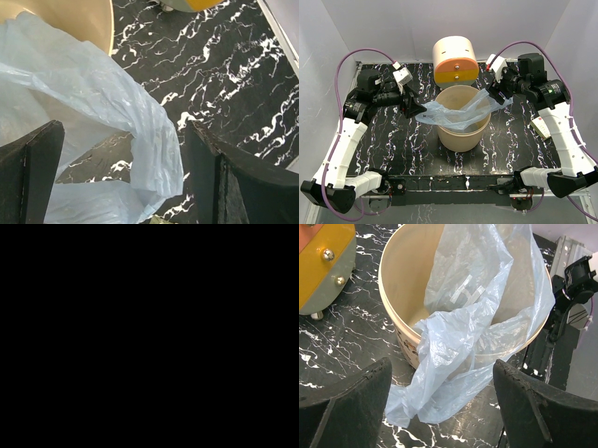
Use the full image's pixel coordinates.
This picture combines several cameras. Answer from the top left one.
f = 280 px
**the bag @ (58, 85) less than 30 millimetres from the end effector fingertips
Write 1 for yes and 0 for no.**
0

